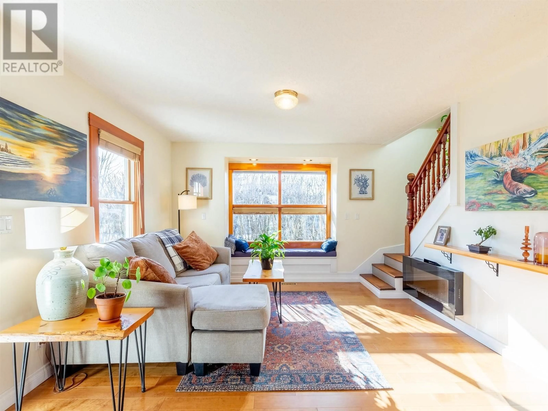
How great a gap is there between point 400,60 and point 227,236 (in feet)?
11.8

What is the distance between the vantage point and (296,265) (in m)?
4.42

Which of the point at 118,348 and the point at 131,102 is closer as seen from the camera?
the point at 118,348

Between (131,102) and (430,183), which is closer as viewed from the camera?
(131,102)

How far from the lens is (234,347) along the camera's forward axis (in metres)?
1.85

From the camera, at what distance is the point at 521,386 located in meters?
1.82

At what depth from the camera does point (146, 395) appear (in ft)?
5.71

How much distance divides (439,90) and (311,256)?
294 centimetres

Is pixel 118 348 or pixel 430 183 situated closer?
pixel 118 348

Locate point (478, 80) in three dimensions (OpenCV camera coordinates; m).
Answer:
(1.82, -1.11, 2.27)

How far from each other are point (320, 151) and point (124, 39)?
3.35 meters

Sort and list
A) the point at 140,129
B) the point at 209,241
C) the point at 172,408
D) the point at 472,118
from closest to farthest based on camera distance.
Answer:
the point at 172,408
the point at 472,118
the point at 140,129
the point at 209,241

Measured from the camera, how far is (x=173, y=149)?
4395mm

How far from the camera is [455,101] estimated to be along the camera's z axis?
2695 millimetres

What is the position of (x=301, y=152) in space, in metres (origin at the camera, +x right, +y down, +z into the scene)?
(0.48, -0.94, 4.50)

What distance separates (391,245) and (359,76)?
10.7 feet

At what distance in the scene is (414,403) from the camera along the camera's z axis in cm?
166

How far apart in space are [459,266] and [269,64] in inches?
109

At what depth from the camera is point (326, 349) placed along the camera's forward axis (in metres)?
2.29

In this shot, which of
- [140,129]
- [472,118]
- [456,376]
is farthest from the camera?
[140,129]

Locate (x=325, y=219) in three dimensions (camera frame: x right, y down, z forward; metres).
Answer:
(1.00, 0.28, 5.00)

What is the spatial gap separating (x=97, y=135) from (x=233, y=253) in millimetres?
2687

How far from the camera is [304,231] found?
16.3 ft
